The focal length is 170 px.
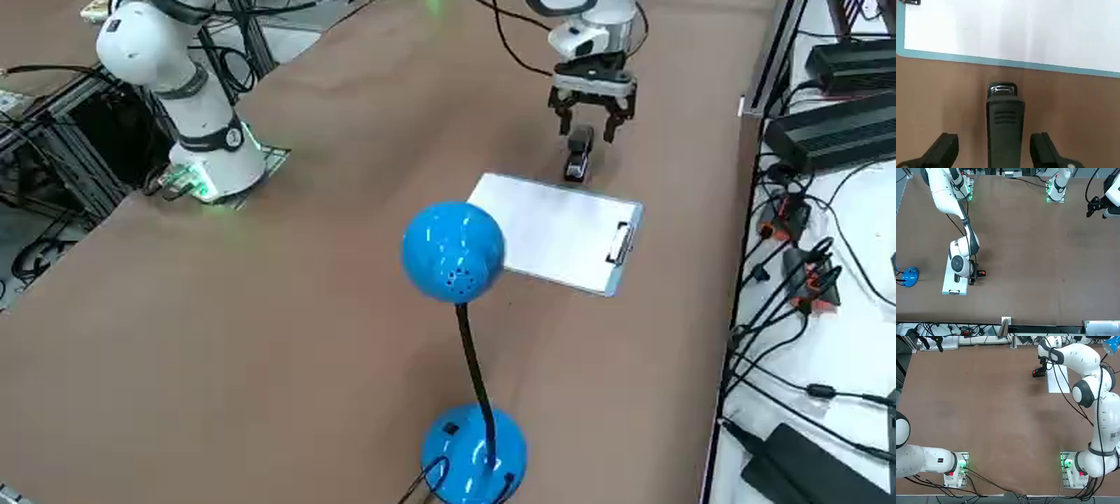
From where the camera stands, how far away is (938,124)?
0.734 ft

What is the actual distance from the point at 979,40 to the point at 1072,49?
0.123 meters

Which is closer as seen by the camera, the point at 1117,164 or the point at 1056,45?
the point at 1056,45

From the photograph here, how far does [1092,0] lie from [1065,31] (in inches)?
2.10

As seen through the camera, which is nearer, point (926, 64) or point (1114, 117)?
point (926, 64)

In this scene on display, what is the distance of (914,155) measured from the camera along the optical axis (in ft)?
0.740

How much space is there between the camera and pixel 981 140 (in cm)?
23.0

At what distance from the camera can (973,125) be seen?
227mm

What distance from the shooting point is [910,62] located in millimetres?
213

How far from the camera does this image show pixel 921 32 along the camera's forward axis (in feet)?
0.683

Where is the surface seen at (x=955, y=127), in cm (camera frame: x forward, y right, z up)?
(22.6, -7.0, -5.8)

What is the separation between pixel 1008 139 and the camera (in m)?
0.153

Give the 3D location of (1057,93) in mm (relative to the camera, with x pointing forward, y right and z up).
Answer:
(231, 67, -13)

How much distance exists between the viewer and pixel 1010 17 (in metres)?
0.214

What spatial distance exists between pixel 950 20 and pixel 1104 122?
24.9 cm

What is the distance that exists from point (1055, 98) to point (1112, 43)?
107mm

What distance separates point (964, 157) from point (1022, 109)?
137mm

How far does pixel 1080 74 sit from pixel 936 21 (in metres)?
0.199

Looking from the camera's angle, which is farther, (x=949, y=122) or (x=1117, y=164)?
(x=1117, y=164)

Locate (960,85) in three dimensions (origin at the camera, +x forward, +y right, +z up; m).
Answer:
(0.221, -0.063, -0.002)

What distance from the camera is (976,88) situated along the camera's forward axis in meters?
0.222
